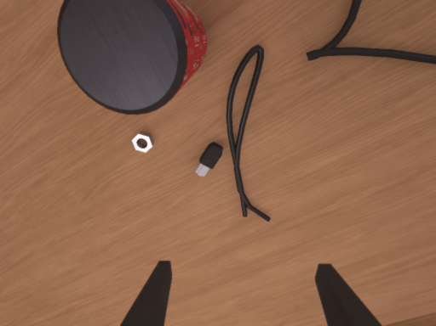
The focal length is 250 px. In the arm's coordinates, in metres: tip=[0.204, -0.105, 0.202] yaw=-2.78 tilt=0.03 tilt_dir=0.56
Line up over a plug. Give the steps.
Plug: pixel (209, 158)
Where the gripper would land: (236, 134)
Error right in the picture ~ -0.029 m
Error up in the picture ~ -0.022 m
Picture right, in the arm's axes = (cos(yaw), sin(yaw)) = (cos(-2.78), sin(-2.78)) = (-0.935, -0.354)
Picture up, in the arm's axes = (-sin(yaw), cos(yaw)) = (0.354, -0.935)
Move = error right * picture right + error up * picture up = -0.029 * (-0.935, -0.354) + (-0.022) * (0.354, -0.935) = (0.019, 0.031) m
New position = tip + move = (0.204, -0.105) + (0.019, 0.031) = (0.223, -0.074) m
Distance to move = sqrt(0.019**2 + 0.031**2) = 0.036 m
Lined up before the move (within 0.02 m)? 0.036 >= 0.02, so no
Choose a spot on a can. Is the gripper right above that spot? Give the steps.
Can: pixel (130, 50)
Where the gripper would land: (236, 134)
Error right in the picture ~ -0.057 m
Error up in the picture ~ 0.091 m
Picture right, in the arm's axes = (cos(yaw), sin(yaw)) = (cos(-2.78), sin(-2.78)) = (-0.935, -0.354)
Picture up, in the arm's axes = (-sin(yaw), cos(yaw)) = (0.354, -0.935)
Move = error right * picture right + error up * picture up = -0.057 * (-0.935, -0.354) + 0.091 * (0.354, -0.935) = (0.086, -0.065) m
New position = tip + move = (0.204, -0.105) + (0.086, -0.065) = (0.290, -0.170) m
Distance to move = sqrt(0.086**2 + (-0.065)**2) = 0.108 m
Lined up (within 0.02 m)? 0.108 >= 0.02, so no
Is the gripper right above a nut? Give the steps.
Nut: pixel (141, 146)
Where the gripper would land: (236, 134)
Error right in the picture ~ -0.105 m
Error up in the picture ~ -0.014 m
Picture right, in the arm's axes = (cos(yaw), sin(yaw)) = (cos(-2.78), sin(-2.78)) = (-0.935, -0.354)
Picture up, in the arm's axes = (-sin(yaw), cos(yaw)) = (0.354, -0.935)
Move = error right * picture right + error up * picture up = -0.105 * (-0.935, -0.354) + (-0.014) * (0.354, -0.935) = (0.093, 0.050) m
New position = tip + move = (0.204, -0.105) + (0.093, 0.050) = (0.297, -0.055) m
Distance to move = sqrt(0.093**2 + 0.050**2) = 0.106 m
Lined up (within 0.02 m)? 0.106 >= 0.02, so no
